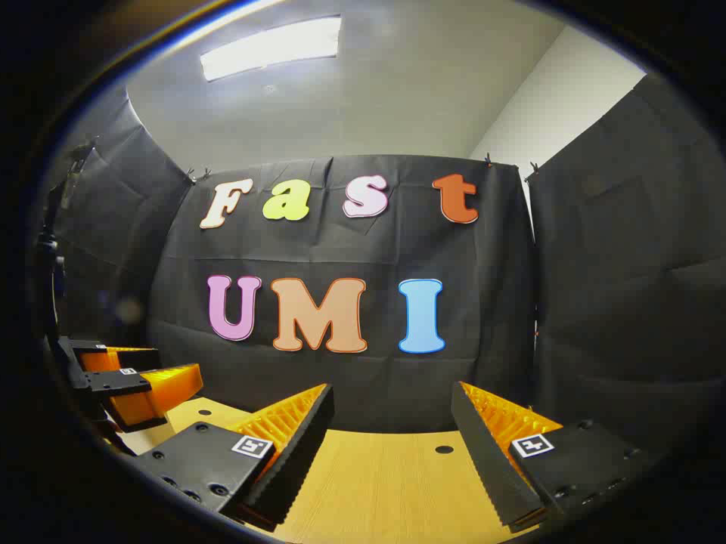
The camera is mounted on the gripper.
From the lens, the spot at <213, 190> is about 49.0 in away.
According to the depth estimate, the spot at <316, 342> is 33.1 in from the camera.
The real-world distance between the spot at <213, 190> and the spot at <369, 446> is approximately 64.8 in.
